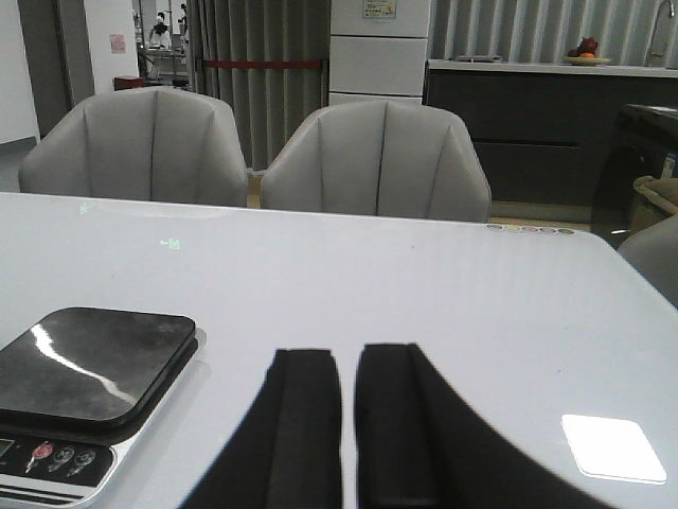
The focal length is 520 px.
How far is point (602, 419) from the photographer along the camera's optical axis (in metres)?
0.417

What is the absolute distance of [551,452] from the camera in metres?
0.382

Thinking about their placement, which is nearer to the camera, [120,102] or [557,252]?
[557,252]

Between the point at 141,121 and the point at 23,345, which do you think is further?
the point at 141,121

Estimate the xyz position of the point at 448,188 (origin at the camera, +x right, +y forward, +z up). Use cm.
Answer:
(23.0, 106.5, 11.0)

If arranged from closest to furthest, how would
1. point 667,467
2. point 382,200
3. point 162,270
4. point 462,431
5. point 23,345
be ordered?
point 462,431 < point 667,467 < point 23,345 < point 162,270 < point 382,200

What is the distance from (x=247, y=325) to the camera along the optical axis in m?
0.534

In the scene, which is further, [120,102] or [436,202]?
[120,102]

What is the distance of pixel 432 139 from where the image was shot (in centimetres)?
111.1

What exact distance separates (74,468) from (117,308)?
0.259 metres

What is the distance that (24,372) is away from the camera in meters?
0.388

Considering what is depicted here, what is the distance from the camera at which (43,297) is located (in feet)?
1.902

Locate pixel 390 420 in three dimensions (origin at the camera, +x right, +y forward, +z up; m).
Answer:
(0.011, 0.101, -0.035)

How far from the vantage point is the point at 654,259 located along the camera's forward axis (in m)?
0.728

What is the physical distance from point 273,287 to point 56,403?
292 millimetres

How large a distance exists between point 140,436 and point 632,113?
2063 millimetres

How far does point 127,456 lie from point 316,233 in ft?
1.620

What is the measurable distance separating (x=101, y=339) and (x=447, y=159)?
0.812 m

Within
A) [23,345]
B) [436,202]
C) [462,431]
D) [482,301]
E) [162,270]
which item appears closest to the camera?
[462,431]

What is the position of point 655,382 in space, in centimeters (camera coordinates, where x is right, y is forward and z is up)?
(28.3, 46.7, -12.4)

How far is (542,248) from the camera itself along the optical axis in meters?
0.762

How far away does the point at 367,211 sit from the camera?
117.2 centimetres

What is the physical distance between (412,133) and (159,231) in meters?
0.596
